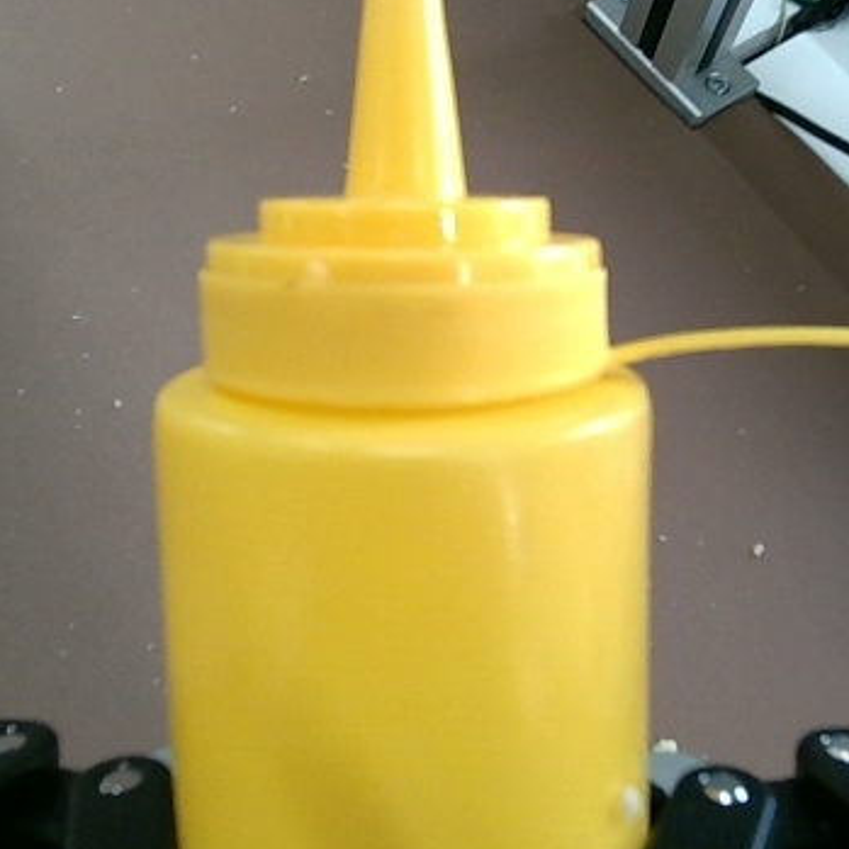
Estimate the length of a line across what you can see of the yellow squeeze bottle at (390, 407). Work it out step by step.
Actual span: about 4.6 cm
Endpoints: (159, 407), (648, 407)
Span in pixels = 648 - 159 = 489 px
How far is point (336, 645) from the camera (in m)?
0.079
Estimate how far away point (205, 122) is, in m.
0.386
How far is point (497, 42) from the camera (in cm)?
42.7
